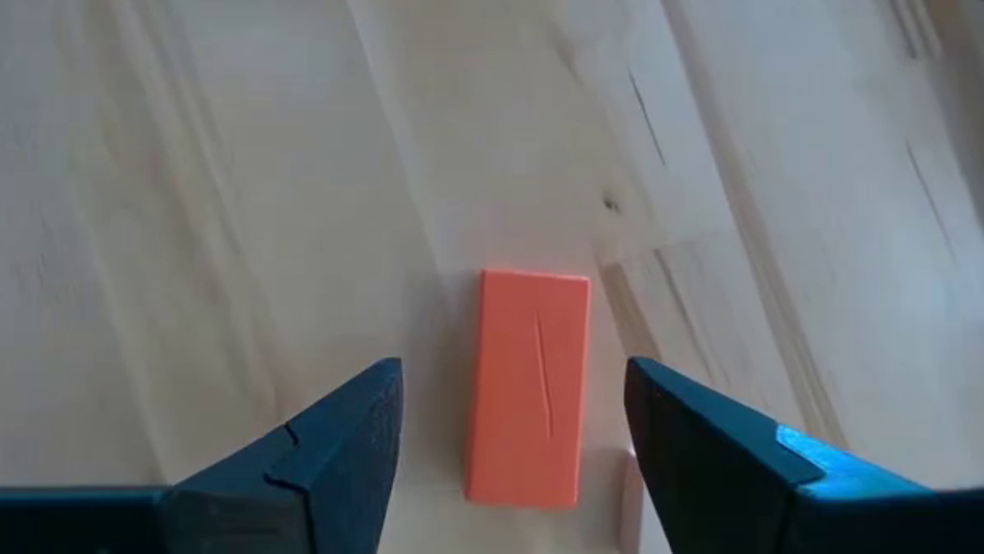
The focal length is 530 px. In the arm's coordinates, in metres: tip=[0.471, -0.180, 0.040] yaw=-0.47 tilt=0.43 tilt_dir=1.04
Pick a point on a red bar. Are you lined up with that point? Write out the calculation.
Red bar: pixel (532, 385)
Going straight down, the gripper lands at: (509, 367)
Offset right in the image ≈ 0.006 m
Offset up in the image ≈ -0.005 m
Image right, in the arm's axes = (cos(yaw), sin(yaw)) = (cos(-0.47), sin(-0.47)) = (0.892, -0.453)
Image up, in the arm's axes = (-sin(yaw), cos(yaw)) = (0.453, 0.892)
Move = offset right · image right + offset up · image up = 0.006 · (0.892, -0.453) + (-0.005) · (0.453, 0.892) = (0.003, -0.007) m
Goal = tip + move = (0.471, -0.180) + (0.003, -0.007) = (0.474, -0.187) m
Distance to move = √(0.003² + (-0.007)²) = 0.008 m
Lined up (within 0.02 m)? 0.008 < 0.02, so yes
